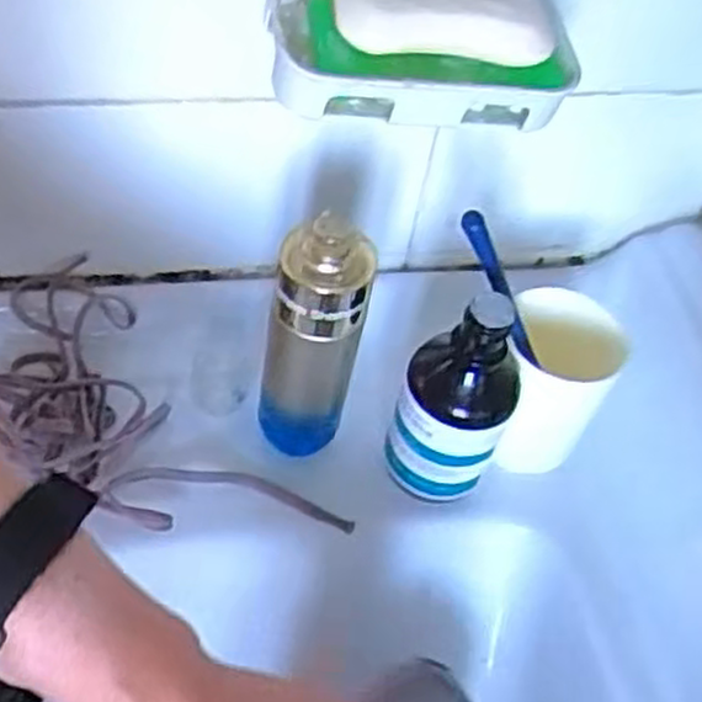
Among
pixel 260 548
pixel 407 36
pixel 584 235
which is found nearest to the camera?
pixel 407 36

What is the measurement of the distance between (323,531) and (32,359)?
0.20 m

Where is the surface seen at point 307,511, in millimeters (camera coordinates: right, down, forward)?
(-25, 88, 524)

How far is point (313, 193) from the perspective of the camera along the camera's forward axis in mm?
542

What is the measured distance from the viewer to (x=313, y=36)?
0.39m

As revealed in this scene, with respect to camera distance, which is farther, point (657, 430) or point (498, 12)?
point (657, 430)

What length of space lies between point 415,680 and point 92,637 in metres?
0.22

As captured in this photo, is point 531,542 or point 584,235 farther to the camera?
point 584,235

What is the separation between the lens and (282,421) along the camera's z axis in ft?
1.71

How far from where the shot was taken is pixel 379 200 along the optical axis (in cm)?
54.3

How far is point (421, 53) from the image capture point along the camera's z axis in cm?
38.4

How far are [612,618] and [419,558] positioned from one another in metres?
0.10

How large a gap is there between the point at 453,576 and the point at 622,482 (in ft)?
0.35

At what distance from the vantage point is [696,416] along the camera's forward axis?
1.802 feet

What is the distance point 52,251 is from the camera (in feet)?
1.99

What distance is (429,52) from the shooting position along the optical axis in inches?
15.13

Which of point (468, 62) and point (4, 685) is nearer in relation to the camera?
point (4, 685)

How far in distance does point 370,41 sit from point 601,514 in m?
0.29

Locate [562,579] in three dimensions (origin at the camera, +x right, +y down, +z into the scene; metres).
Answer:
(0.111, 0.121, 0.520)

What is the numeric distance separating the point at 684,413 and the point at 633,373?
0.116 ft

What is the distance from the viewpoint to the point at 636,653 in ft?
1.62

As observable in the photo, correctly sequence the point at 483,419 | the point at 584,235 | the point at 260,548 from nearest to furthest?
1. the point at 483,419
2. the point at 260,548
3. the point at 584,235

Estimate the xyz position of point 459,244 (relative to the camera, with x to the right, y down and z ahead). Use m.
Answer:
(0.065, -0.065, 0.577)
